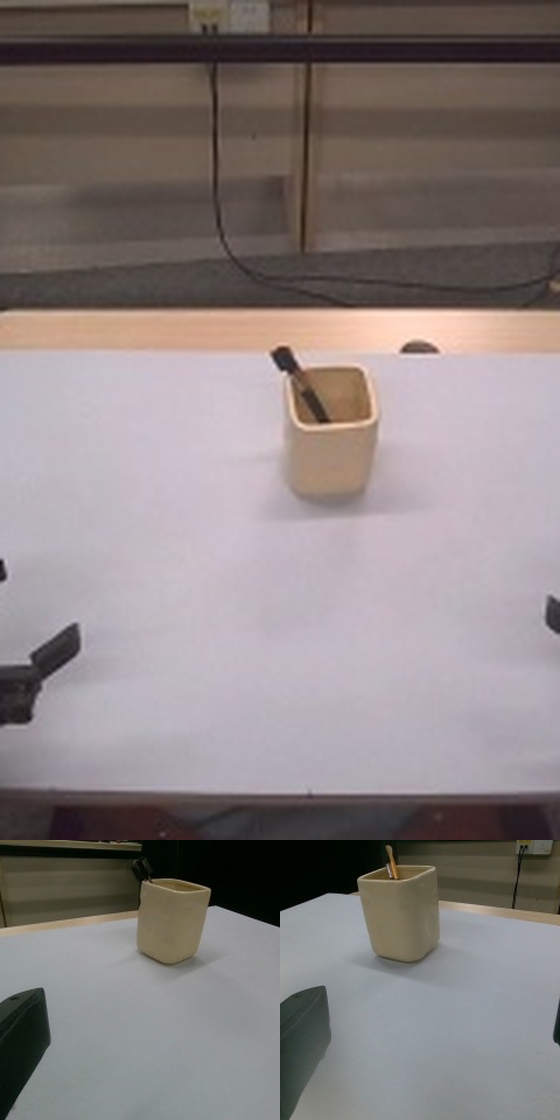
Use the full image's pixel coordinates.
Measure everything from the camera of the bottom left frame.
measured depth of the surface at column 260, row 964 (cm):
42.5
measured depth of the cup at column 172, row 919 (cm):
34.4
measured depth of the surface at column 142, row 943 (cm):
39.5
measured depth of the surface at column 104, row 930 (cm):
48.7
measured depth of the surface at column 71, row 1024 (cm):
25.3
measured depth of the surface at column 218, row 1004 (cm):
30.9
